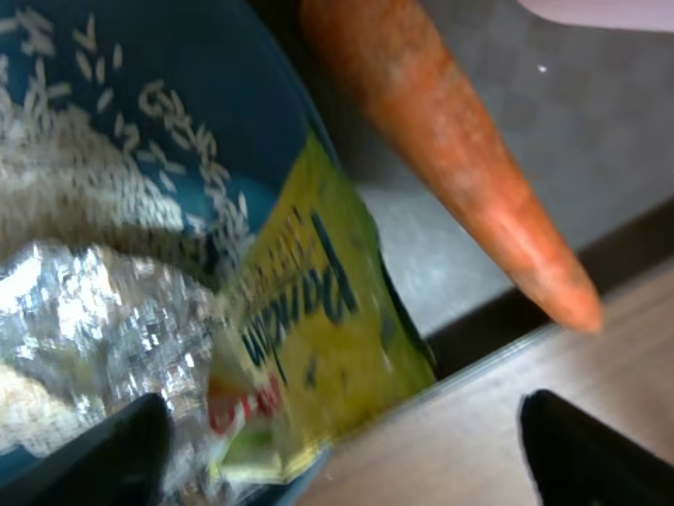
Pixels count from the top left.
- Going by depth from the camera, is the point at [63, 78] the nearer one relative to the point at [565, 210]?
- Yes.
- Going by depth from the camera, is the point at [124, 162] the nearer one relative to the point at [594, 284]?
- Yes.
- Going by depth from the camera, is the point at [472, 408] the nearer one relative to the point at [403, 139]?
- No.
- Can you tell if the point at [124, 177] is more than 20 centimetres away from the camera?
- No.
